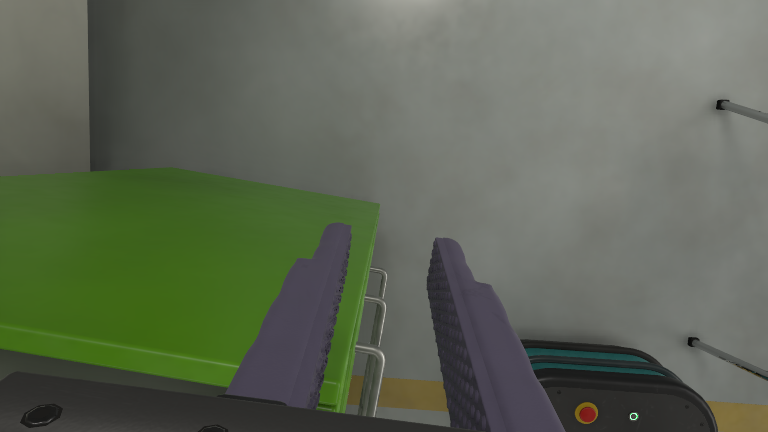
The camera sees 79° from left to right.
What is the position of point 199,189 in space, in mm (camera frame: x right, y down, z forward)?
(-313, -45, 786)

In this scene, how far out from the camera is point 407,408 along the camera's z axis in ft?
4.13

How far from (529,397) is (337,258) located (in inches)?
3.25

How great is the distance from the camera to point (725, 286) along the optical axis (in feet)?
3.95

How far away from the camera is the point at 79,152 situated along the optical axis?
1.05 metres

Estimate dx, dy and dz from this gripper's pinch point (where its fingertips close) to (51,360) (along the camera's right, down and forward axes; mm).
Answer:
(-211, 73, 82)

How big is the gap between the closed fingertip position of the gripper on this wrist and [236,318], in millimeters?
125

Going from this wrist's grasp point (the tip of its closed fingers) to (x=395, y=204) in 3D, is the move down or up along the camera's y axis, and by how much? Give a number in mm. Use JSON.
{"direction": "up", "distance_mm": 47}

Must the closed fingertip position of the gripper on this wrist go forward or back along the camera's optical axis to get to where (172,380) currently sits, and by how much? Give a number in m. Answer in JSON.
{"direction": "forward", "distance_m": 0.083}

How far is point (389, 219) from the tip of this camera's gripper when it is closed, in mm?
987

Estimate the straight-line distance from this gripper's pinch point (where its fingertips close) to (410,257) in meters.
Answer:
1.00

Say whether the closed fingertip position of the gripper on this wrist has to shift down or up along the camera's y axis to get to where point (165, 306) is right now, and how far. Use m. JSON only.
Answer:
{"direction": "down", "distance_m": 0.037}

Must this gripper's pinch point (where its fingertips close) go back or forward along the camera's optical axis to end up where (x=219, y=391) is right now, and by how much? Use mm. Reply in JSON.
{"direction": "forward", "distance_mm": 83}

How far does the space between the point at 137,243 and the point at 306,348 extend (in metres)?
0.35

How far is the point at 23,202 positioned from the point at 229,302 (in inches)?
12.94

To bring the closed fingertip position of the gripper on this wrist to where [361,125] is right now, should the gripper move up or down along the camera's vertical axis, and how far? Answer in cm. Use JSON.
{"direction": "up", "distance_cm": 24.5}

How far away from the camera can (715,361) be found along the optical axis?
123.0 centimetres

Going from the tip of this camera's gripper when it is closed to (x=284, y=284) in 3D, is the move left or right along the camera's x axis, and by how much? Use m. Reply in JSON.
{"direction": "left", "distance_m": 0.032}

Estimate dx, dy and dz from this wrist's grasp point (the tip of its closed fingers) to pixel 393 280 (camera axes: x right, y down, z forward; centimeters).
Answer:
(2.2, 15.2, 100.7)

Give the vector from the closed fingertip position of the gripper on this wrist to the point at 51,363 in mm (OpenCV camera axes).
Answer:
(-211, 75, 82)
